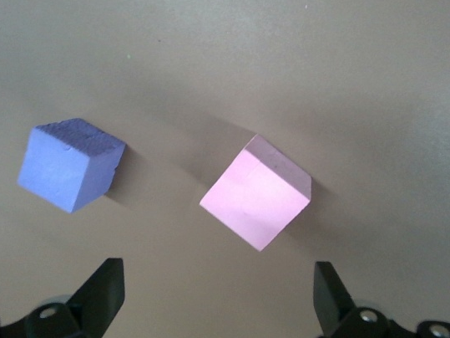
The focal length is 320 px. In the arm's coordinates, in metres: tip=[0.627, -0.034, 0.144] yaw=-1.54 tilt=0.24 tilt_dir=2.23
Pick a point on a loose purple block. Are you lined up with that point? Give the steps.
Loose purple block: pixel (69, 166)
Where the gripper would land: (249, 210)
Gap right in the image: about -0.156 m
Gap up in the image: about 0.030 m
Image right, in the arm's axes = (cos(yaw), sin(yaw)) = (cos(-1.54), sin(-1.54)) = (0.031, -1.000)
Image up, in the arm's axes = (-sin(yaw), cos(yaw)) = (1.000, 0.031)
Move = gap right * image right + gap up * image up = -0.156 * (0.031, -1.000) + 0.030 * (1.000, 0.031) = (0.025, 0.157) m
Goal = tip + move = (0.627, -0.034) + (0.025, 0.157) = (0.652, 0.123) m
Distance to move = sqrt(0.025^2 + 0.157^2) = 0.159 m
Lined up (within 0.02 m)? 0.159 >= 0.02, so no
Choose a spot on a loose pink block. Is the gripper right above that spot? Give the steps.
Loose pink block: pixel (258, 194)
Where the gripper would land: (249, 210)
Gap right in the image: about 0.007 m
Gap up in the image: about 0.014 m
Image right, in the arm's axes = (cos(yaw), sin(yaw)) = (cos(-1.54), sin(-1.54)) = (0.031, -1.000)
Image up, in the arm's axes = (-sin(yaw), cos(yaw)) = (1.000, 0.031)
Move = gap right * image right + gap up * image up = 0.007 * (0.031, -1.000) + 0.014 * (1.000, 0.031) = (0.014, -0.007) m
Goal = tip + move = (0.627, -0.034) + (0.014, -0.007) = (0.641, -0.041) m
Distance to move = sqrt(0.014^2 + (-0.007)^2) = 0.016 m
Lined up (within 0.02 m)? 0.016 < 0.02, so yes
